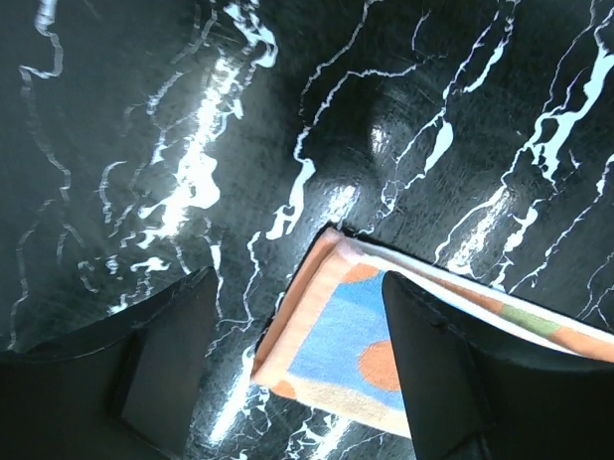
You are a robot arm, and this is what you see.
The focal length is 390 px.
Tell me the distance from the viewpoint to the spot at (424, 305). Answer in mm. ~106 millimeters.
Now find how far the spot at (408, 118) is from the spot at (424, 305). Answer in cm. ~11.9 centimeters.
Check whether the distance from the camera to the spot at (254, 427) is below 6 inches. No.
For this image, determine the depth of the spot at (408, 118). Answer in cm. ~19.5 centimeters.
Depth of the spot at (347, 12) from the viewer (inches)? ~6.9 inches.
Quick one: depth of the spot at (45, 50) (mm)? ~183 millimeters.
